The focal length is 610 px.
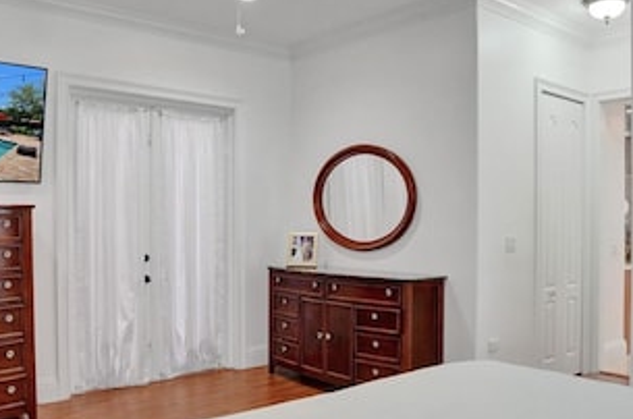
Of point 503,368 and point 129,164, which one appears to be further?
point 129,164

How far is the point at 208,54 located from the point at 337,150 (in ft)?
4.40

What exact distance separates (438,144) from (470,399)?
257 cm

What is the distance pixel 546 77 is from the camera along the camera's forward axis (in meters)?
4.69

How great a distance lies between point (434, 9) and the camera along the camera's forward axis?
14.4 feet

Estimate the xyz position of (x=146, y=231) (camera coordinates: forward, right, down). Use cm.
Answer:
(494, -137, 18)

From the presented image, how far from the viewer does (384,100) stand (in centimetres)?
480

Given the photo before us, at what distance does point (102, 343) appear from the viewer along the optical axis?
4.71 metres

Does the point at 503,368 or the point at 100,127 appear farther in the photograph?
the point at 100,127

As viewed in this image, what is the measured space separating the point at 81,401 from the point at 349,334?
1.98 m

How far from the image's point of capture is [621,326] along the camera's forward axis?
549 cm

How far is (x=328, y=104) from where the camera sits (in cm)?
530

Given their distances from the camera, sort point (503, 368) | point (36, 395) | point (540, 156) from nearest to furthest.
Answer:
point (503, 368), point (36, 395), point (540, 156)

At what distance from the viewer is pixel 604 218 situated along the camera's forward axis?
529 centimetres

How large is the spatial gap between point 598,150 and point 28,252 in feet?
14.4

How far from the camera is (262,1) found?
14.6ft

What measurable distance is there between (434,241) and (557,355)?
144cm

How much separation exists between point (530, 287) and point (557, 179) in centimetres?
90

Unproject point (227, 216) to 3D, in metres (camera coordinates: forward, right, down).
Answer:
(5.36, -0.78, 0.07)

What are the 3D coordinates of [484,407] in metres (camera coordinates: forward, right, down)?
(2.04, 0.56, 0.67)

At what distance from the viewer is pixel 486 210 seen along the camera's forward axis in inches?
165

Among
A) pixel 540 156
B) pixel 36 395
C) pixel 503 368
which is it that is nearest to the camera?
pixel 503 368
